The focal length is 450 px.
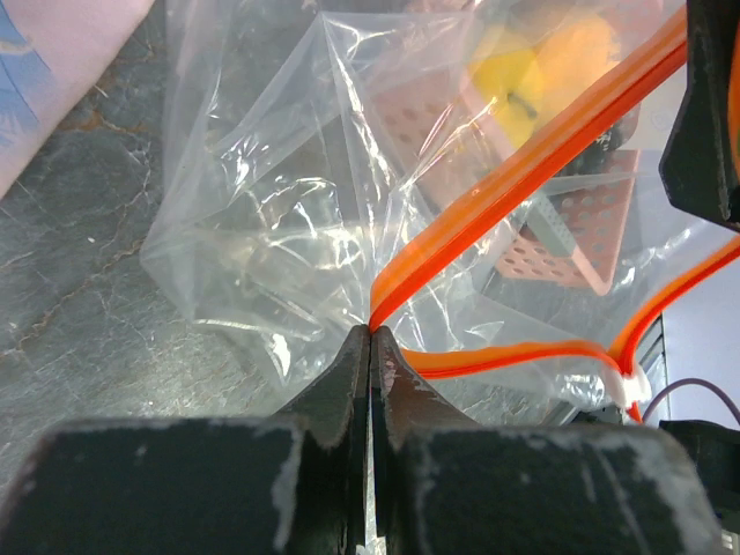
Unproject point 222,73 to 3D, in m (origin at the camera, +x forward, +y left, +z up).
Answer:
(0.208, 0.072, 0.094)

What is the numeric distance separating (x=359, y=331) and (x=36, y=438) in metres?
0.127

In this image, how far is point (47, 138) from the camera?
16.3 centimetres

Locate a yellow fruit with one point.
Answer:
[507, 72]

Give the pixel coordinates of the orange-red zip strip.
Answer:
(509, 184)

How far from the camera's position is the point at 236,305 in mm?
213

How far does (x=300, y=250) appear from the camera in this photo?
22.9 cm

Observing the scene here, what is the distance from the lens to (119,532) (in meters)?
0.029

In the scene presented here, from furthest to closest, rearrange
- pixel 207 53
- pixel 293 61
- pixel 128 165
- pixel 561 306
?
1. pixel 561 306
2. pixel 293 61
3. pixel 207 53
4. pixel 128 165

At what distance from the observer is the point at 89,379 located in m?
0.172

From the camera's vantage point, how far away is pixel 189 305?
0.199m

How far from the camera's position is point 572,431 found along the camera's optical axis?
1.31 inches

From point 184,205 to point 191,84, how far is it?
0.054m

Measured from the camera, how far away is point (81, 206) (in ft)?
0.558

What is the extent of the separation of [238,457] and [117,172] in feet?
0.598

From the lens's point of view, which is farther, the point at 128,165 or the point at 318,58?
the point at 318,58

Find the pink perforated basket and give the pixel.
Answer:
(568,230)

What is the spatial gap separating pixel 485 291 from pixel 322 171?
17.1 centimetres

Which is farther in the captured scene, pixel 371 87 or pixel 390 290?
pixel 371 87

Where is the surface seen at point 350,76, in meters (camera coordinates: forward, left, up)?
(0.249, 0.014, 0.111)
